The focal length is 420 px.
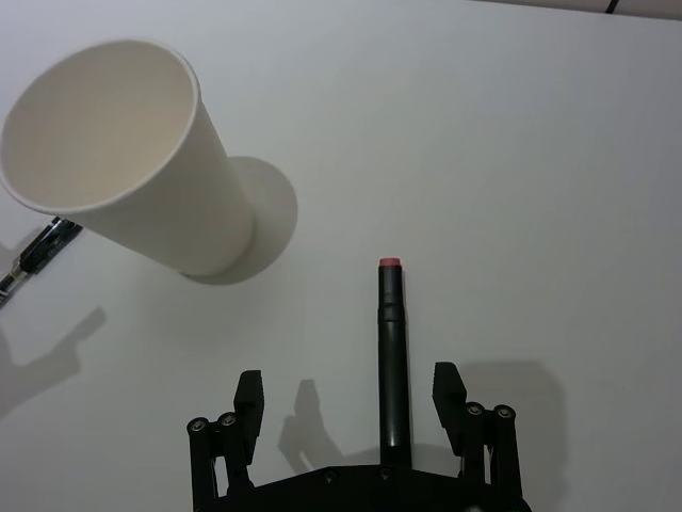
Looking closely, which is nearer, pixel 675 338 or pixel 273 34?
pixel 675 338

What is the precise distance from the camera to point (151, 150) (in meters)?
0.233

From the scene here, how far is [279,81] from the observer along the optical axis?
31.3 cm

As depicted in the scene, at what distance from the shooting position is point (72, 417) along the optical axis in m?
0.245

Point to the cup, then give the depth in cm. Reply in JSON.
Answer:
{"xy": [129, 159], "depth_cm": 22.8}

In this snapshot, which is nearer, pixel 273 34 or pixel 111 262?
pixel 111 262

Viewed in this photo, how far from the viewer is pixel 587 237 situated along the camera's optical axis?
24.2 cm

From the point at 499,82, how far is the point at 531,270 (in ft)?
0.447

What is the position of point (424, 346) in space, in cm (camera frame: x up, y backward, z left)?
(-5.0, -23.3, -4.8)

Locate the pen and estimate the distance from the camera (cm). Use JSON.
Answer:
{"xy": [393, 353], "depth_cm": 21.6}

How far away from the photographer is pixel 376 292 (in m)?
0.246

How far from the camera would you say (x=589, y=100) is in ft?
0.896

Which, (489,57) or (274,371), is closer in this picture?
(274,371)

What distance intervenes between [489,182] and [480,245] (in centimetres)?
4.3

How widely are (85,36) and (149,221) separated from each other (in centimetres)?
28.7

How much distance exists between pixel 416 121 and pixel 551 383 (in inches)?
7.17

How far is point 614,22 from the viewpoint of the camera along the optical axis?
29.1cm

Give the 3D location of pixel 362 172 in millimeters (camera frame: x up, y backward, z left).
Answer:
(55, -276, -16)

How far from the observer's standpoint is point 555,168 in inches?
10.24
